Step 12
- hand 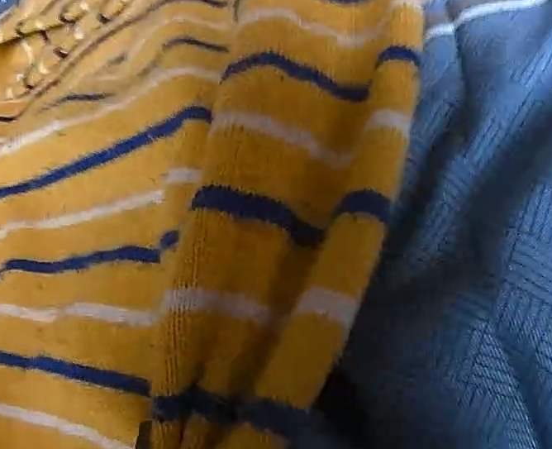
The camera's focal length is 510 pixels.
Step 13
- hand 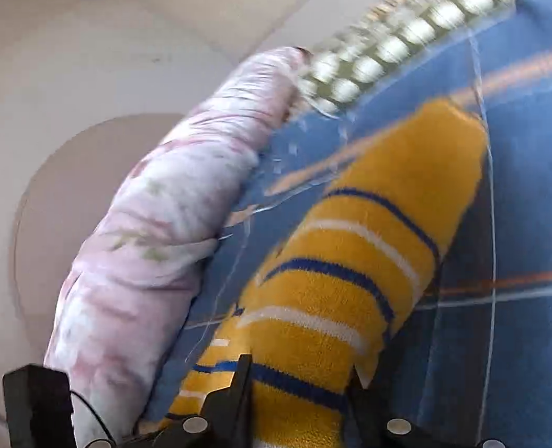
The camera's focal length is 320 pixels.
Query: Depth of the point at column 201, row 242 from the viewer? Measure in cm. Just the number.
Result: 59.3
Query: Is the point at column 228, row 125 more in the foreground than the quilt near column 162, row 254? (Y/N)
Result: N
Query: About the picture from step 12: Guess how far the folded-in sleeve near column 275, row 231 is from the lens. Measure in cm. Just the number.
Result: 11.0
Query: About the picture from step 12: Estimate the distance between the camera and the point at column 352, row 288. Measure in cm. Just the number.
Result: 9.6
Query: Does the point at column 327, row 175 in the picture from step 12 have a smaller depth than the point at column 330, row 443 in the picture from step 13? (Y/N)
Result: N
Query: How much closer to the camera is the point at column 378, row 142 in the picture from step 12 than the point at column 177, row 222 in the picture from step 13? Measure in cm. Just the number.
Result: 46.5
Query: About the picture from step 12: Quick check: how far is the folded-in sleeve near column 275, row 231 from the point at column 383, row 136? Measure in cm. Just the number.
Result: 3.1
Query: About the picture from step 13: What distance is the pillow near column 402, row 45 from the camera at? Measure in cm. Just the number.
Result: 40.2
